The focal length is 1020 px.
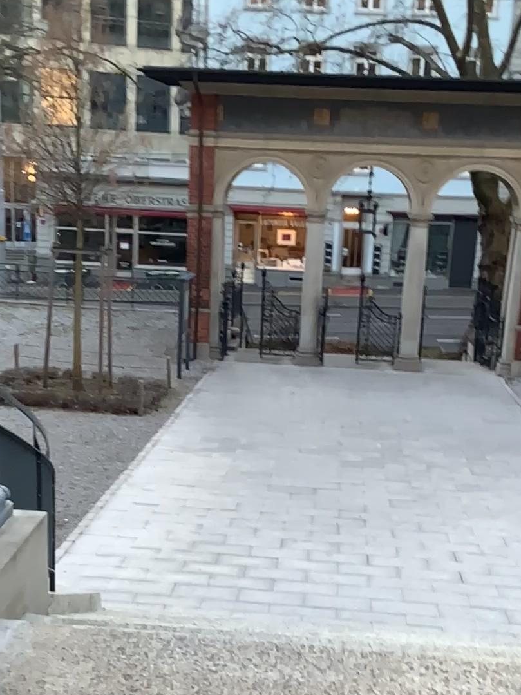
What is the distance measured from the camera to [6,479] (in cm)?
461

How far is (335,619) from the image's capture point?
417 centimetres

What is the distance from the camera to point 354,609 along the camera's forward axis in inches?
168

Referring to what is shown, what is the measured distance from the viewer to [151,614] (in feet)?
13.6

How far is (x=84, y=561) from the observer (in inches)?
190

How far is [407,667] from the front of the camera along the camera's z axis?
10.7ft

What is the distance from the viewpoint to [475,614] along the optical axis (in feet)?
13.4
